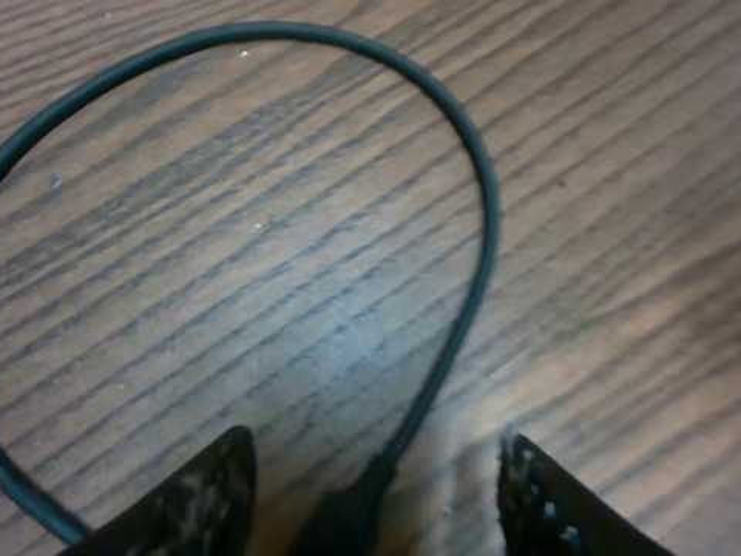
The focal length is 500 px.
[request] to point at the black plug how must the gripper move in left right and up down
I need it in cm.
[reply] Left by 0.9 cm and down by 2.6 cm
